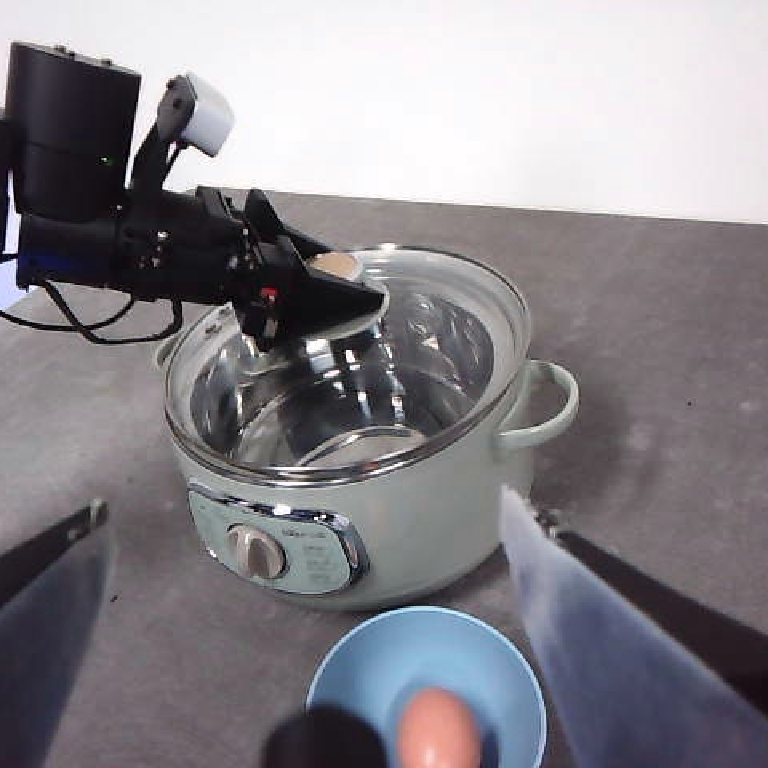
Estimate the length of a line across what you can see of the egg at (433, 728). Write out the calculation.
Actual size ≈ 4.2 cm
Edge pixels: (397, 728), (477, 728)
Size in the image = 477 − 397 = 80 px
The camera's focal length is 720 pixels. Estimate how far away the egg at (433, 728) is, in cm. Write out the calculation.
Distance from the camera = focal length × actual size / size in the image = 720 × 4.2 / 80 = 37.8 cm
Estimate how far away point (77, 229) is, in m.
0.360
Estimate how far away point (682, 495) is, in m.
0.497
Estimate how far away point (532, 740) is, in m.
0.347
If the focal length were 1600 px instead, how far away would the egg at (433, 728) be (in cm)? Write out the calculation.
Distance from the camera = focal length × actual size / size in the image = 1600 × 4.2 / 80 = 84.0 cm
